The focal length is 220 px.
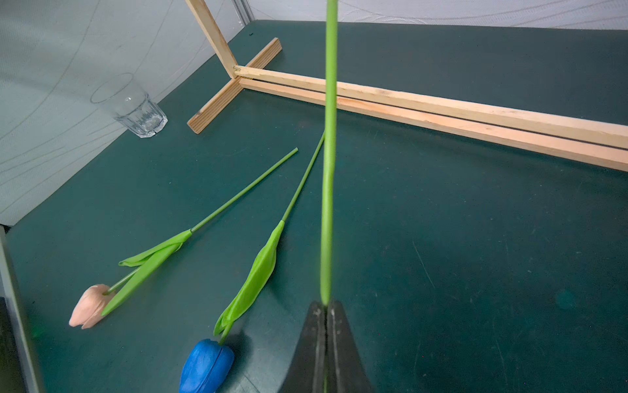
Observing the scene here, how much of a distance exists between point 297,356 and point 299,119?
35.1 cm

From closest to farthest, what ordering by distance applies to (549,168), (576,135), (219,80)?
(576,135), (549,168), (219,80)

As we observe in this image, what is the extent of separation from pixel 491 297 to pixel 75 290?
1.604 ft

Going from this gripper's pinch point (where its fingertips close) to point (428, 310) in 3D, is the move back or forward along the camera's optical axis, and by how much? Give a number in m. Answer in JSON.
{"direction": "forward", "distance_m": 0.098}

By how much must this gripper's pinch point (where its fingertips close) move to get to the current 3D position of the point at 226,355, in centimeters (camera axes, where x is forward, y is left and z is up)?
(9.5, 8.1, -8.1)

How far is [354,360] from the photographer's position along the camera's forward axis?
63 millimetres

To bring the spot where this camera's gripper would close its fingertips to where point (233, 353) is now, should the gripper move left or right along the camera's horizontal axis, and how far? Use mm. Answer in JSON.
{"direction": "left", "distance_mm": 83}

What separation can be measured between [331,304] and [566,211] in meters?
0.264

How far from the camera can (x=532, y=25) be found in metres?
0.364

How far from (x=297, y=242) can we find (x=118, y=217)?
0.315 metres

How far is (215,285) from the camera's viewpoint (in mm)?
252

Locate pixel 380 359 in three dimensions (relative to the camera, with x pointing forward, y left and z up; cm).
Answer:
(18.3, -5.1, -13.0)

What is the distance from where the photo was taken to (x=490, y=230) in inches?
8.52

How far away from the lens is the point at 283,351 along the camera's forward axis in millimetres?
202

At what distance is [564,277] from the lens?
0.603 ft

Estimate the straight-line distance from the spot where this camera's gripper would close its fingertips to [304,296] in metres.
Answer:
0.138

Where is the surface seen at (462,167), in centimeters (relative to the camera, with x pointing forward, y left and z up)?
(25.9, -16.9, 2.7)

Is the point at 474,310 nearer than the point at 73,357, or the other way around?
the point at 474,310

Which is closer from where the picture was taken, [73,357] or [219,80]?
[73,357]

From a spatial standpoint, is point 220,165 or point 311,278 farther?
point 220,165

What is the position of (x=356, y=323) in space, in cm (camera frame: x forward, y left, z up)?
(20.1, -3.4, -11.2)

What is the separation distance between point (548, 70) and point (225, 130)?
0.513 meters

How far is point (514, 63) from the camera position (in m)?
0.331

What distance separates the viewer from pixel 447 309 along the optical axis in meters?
0.191

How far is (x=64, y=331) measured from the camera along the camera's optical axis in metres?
0.267

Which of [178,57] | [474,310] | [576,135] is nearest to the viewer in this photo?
[474,310]

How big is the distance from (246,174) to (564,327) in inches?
14.30
